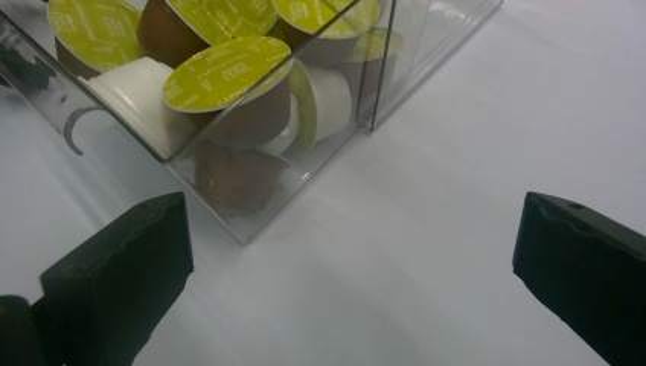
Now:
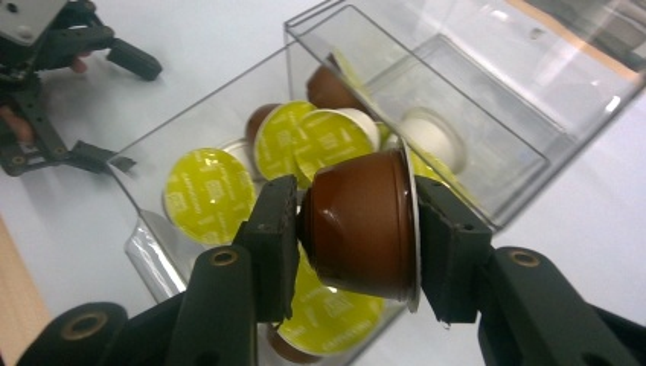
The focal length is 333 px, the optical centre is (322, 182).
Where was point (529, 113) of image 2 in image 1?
out of view
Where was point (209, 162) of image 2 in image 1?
[106, 1]
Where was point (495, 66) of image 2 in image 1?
out of view
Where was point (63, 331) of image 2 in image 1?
on the gripper
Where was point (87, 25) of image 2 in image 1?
out of view
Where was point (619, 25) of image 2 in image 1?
out of view
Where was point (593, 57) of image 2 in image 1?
out of view
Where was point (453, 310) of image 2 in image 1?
on the gripper
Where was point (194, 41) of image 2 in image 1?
out of view
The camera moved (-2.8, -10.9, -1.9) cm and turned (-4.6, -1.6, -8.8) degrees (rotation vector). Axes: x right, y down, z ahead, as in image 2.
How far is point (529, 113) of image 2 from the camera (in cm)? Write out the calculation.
Match in image 1: out of view, so can't triangulate
Depth by eye: about 30.2 cm
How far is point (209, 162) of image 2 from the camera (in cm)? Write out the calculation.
Match in image 1: (106, 1)
Lens distortion: small
With the camera's turn undone = (106, 1) rotated by (4.6, 1.6, 8.8) degrees = (141, -64)
Parallax in y = -64 - 162 = -226 px
Pixels from centre = -64 - 182 = -246 px
Depth = (focal length * move down - pixels from centre * move ahead) / parallax = (333 * (-10.9) - (-246) * (-1.9)) / (-226) = (-3629.7 - 467.4) / (-226) = -4097.1 / (-226) = 18.1 cm
